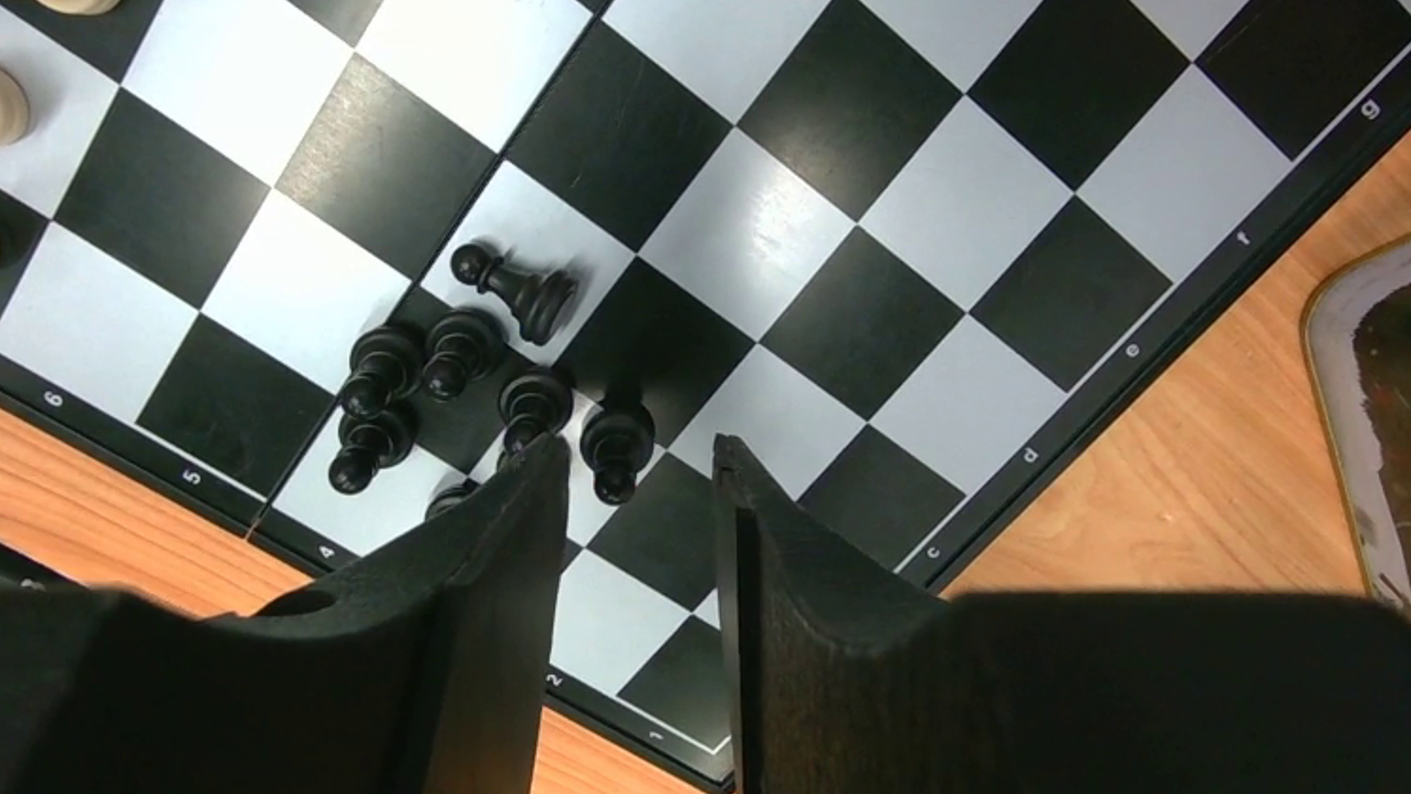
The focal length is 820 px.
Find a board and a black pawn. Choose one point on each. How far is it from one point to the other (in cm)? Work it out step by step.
Board: at (915, 144), depth ≈ 15.8 cm
Black pawn: at (535, 295), depth ≈ 15.5 cm
Difference in the image plane ≈ 7.9 cm
Depth difference = 15.8 - 15.5 = 0.3 cm
Distance = √(difference in the image plane² + depth difference²) = √(7.9² + 0.3²) = 7.9 cm
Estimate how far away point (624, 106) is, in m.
0.154
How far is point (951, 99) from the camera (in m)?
0.156
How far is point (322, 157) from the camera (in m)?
0.155
